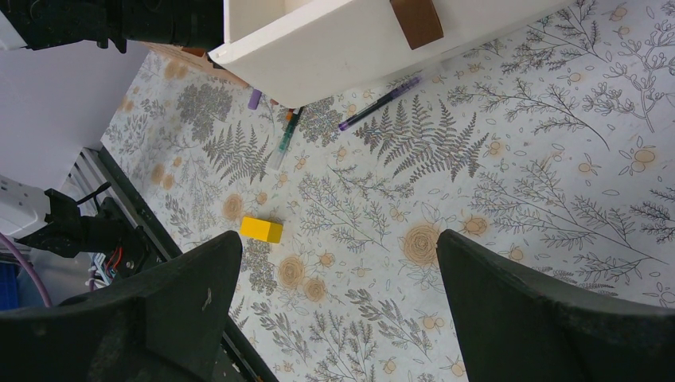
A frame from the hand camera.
- To list the yellow block near x=261, y=230 ahead of the purple pen near x=399, y=91 when naming things across the image from one edge to the other, which edge, right or left, do you begin at?
- Left.
- From the camera's view, which side of the purple pen near x=399, y=91 faces away from the yellow block near x=261, y=230, right or left, so a sideways reach there won't hit the yellow block near x=261, y=230?
- Right.
